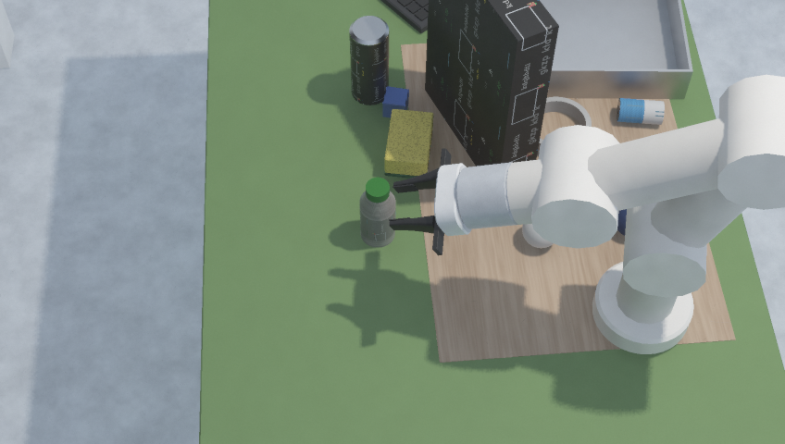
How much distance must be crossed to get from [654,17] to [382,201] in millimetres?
571

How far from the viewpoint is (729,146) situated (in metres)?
1.209

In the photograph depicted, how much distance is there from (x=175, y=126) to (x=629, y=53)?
3.931 feet

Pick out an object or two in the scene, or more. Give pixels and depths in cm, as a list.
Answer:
- box (491, 74): 150.0 cm
- block (394, 100): 169.9 cm

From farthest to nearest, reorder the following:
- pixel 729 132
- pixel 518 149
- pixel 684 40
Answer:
pixel 684 40 → pixel 518 149 → pixel 729 132

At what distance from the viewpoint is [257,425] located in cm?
146.2

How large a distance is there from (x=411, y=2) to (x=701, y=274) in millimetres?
679

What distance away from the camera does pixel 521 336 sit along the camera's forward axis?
1.530m

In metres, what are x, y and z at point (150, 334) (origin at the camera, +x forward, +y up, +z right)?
(2.380, -0.218, -0.469)

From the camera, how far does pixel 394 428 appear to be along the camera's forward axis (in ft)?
4.792

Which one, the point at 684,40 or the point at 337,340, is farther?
the point at 684,40

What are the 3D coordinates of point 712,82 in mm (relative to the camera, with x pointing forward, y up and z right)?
(2742, 311, 713)

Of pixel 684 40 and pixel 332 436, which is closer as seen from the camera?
pixel 332 436

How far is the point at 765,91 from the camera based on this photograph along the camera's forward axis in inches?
48.04

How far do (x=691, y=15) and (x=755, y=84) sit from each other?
169.5 centimetres

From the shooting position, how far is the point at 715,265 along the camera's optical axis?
158.9 centimetres

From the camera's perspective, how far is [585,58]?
1781 mm

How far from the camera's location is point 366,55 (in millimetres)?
1643
